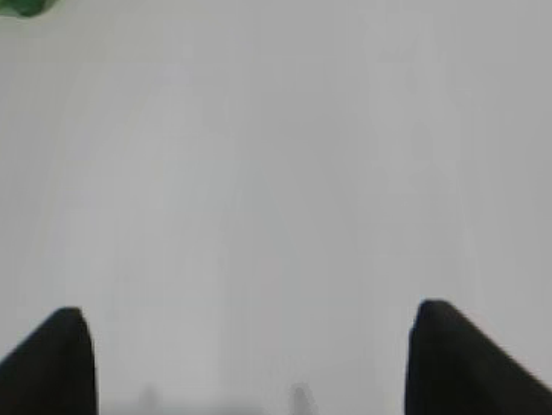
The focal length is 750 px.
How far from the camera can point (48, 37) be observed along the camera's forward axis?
0.40m

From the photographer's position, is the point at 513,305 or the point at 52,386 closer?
the point at 52,386

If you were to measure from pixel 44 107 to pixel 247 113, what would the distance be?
0.327 feet

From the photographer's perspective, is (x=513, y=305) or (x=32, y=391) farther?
(x=513, y=305)

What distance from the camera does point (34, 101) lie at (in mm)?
368

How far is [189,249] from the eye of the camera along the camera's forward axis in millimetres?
322

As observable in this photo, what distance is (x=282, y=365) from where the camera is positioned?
0.29 m

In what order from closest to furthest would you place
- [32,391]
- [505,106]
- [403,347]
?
[32,391]
[403,347]
[505,106]

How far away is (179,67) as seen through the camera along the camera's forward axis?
0.39 meters

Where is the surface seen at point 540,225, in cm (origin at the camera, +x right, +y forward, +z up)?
(11.7, 33.5, -0.8)

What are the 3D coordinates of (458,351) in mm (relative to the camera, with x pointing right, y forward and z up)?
(24, 100, -19)

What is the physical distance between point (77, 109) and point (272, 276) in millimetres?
134

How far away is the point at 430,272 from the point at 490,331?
34 mm

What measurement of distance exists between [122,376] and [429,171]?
166 millimetres

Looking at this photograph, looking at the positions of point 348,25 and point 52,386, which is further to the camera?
point 348,25

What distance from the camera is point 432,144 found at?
361mm

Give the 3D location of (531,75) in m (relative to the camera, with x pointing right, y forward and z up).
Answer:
(0.132, 0.389, 0.068)

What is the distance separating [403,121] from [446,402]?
280 millimetres

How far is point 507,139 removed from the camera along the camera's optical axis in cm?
36.3

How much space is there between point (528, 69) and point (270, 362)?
0.694 ft

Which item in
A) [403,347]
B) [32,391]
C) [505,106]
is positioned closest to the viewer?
[32,391]

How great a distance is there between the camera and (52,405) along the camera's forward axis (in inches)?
3.78

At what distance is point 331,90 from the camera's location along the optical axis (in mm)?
379
